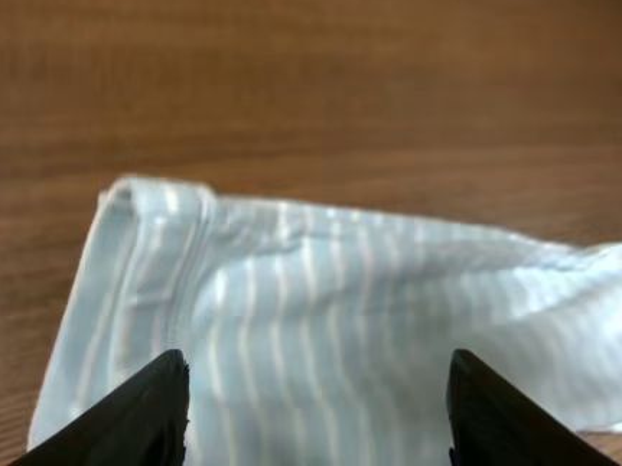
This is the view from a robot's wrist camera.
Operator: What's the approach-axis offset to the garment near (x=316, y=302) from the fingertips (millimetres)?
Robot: 68 mm
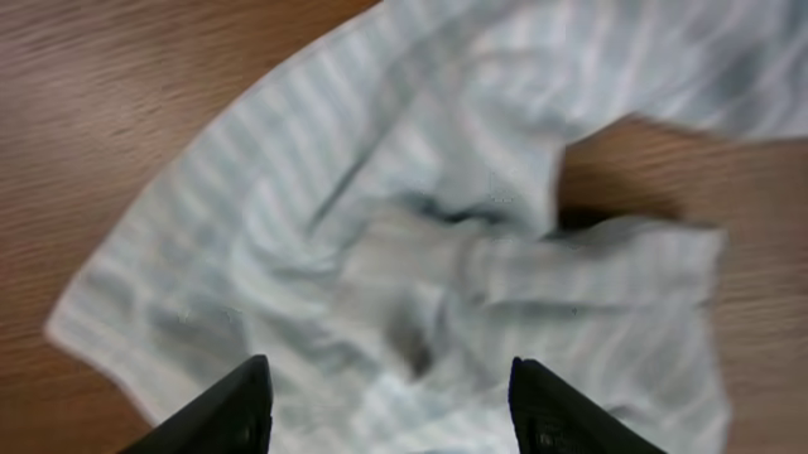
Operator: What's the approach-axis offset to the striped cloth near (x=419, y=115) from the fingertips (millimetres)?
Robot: 58 mm
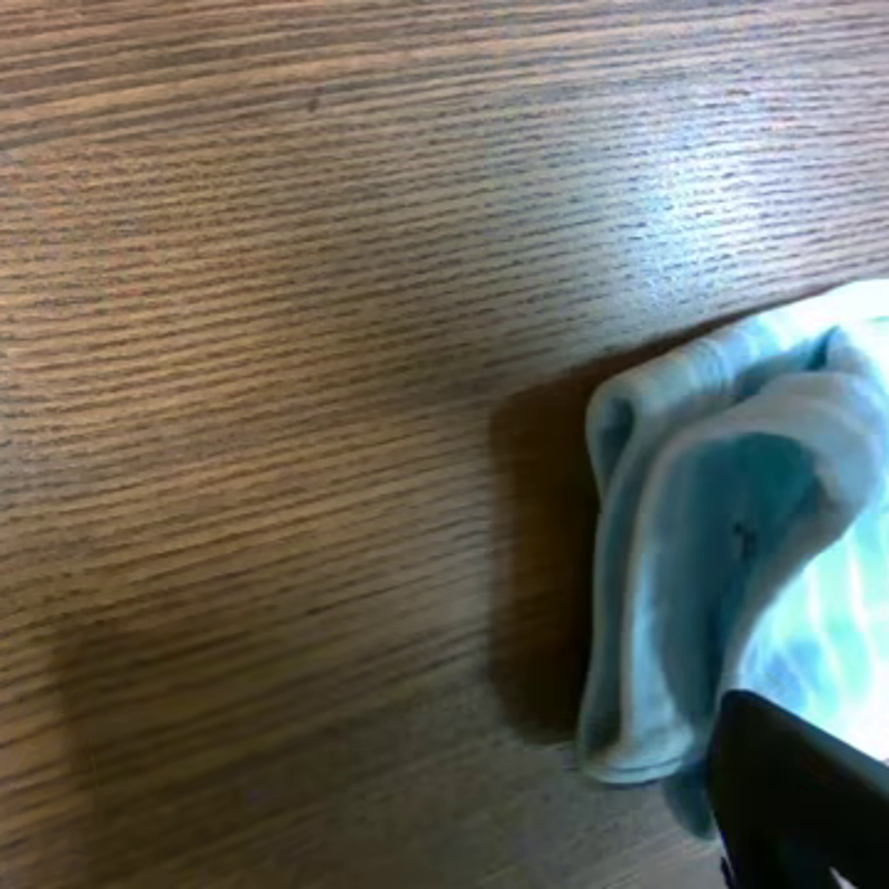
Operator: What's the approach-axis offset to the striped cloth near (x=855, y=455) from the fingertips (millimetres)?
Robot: 38 mm
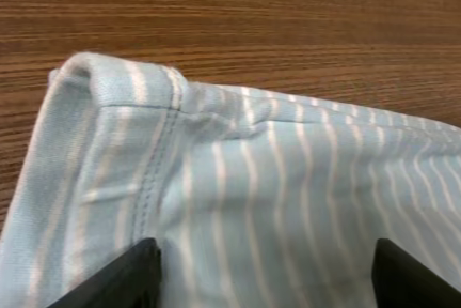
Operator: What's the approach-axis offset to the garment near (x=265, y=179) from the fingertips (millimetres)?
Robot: 33 mm
